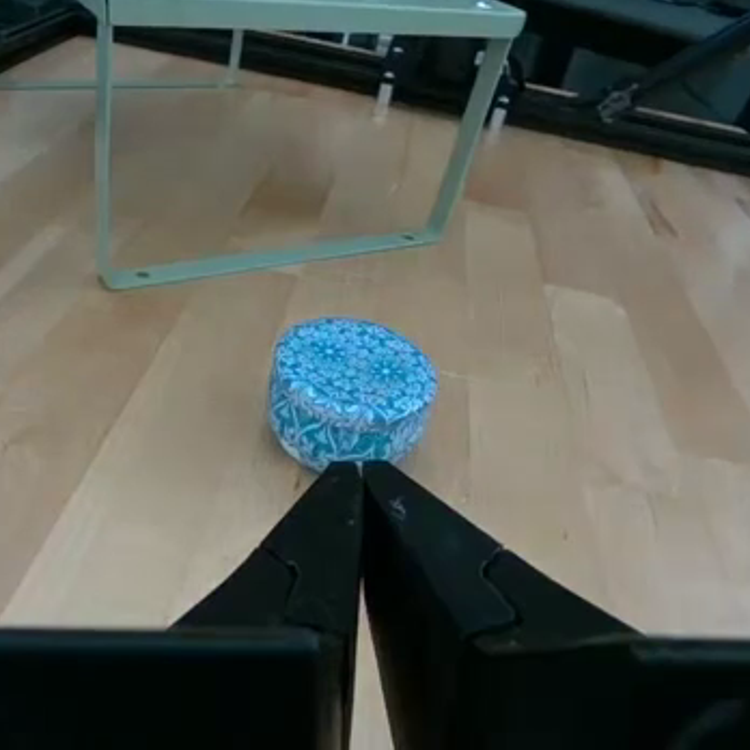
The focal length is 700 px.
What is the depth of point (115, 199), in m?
0.42
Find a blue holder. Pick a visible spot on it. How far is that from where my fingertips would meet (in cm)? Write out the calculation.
Where the fingertips would meet: pixel (355, 492), depth ≈ 11.0 cm
Blue holder: pixel (354, 376), depth ≈ 25.7 cm
Ahead = object depth - fingertip depth = 25.7 - 11.0 = 14.7 cm
Right of the fingertips ≈ 1.3 cm
Down from the fingertips ≈ -1.7 cm
Distance = √(ahead² + right² + down²) = √(14.7² + 1.3² + (-1.7)²) = 14.9 cm
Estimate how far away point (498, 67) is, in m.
0.37
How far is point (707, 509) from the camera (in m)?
0.28
